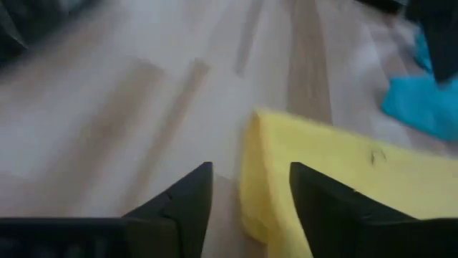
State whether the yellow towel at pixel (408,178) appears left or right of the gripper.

Right

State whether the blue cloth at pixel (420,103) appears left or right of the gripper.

Right

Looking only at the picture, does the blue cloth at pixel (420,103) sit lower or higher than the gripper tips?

Higher

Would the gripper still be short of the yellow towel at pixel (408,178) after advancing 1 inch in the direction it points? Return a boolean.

True

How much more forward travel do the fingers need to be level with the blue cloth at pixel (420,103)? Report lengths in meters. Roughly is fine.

Approximately 0.13 meters

